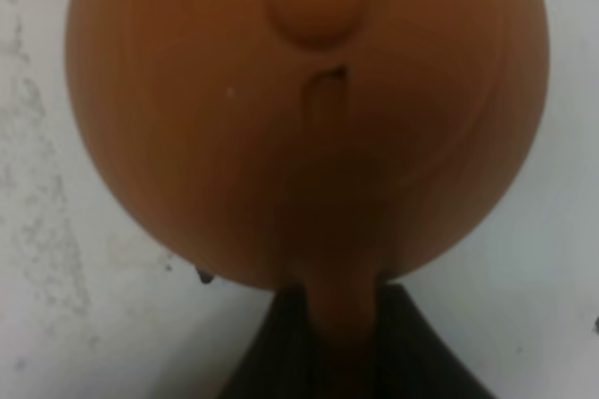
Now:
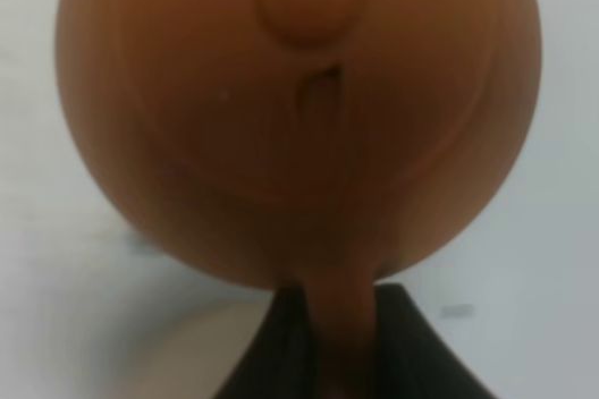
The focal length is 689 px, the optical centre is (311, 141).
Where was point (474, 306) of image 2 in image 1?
out of view
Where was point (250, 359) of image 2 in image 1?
on the gripper
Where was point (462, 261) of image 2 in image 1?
out of view
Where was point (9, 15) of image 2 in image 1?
[29, 3]
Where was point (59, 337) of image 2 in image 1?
[135, 389]
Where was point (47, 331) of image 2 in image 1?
[119, 384]
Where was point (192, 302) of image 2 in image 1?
hidden
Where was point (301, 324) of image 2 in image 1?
on the gripper
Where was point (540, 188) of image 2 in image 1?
out of view
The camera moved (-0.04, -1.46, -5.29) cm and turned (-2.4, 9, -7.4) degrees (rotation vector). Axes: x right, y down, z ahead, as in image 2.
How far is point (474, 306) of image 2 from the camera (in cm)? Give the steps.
Same point in image 1: out of view, so can't triangulate
Depth ~ 36.1 cm
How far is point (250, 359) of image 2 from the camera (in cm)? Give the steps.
Same point in image 1: it moves with the camera, so can't triangulate
Depth ~ 9.3 cm
